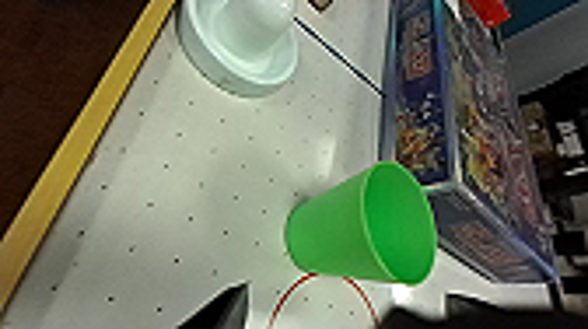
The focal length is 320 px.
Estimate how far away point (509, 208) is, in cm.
34.3
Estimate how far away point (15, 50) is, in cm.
84.1
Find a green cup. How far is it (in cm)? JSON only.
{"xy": [362, 232], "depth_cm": 17.3}
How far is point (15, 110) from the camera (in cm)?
80.4
